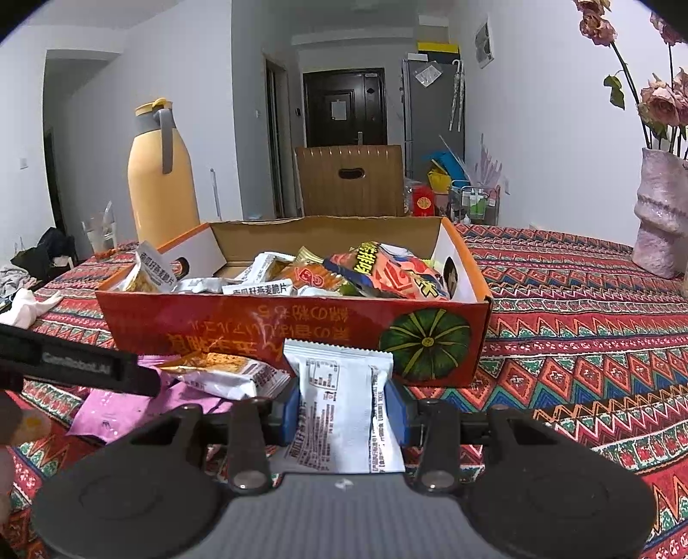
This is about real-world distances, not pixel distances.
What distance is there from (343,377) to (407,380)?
0.083 metres

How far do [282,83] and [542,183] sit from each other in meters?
3.490

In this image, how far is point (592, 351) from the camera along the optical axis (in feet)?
0.751

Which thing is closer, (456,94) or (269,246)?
(269,246)

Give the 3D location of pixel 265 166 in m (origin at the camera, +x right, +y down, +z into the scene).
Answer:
(-0.843, -1.529, 3.099)

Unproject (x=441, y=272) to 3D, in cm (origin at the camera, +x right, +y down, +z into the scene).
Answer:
(10.3, -4.0, 33.2)

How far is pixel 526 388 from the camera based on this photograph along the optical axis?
20.3cm

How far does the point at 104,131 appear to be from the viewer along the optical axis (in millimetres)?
2268

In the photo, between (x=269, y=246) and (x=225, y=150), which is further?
(x=225, y=150)

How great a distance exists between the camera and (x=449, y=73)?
7.191ft

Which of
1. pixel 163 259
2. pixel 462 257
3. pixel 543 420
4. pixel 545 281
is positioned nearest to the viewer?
pixel 543 420

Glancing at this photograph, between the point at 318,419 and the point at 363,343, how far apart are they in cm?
8.1

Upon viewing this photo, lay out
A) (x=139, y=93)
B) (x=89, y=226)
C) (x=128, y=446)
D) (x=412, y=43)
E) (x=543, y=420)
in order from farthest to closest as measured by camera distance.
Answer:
(x=412, y=43), (x=139, y=93), (x=89, y=226), (x=543, y=420), (x=128, y=446)

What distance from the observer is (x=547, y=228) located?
112.8cm

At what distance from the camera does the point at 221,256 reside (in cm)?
43.3

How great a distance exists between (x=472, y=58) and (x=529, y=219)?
1.615 metres

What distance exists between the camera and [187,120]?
2.254 metres

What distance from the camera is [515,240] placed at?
1.695 feet

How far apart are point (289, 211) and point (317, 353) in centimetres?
408.1

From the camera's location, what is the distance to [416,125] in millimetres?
2497

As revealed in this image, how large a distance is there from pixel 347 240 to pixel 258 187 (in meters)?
2.910

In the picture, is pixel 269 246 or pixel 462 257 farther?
pixel 269 246

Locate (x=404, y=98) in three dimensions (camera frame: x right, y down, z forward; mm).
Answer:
(541, -1923, 2409)
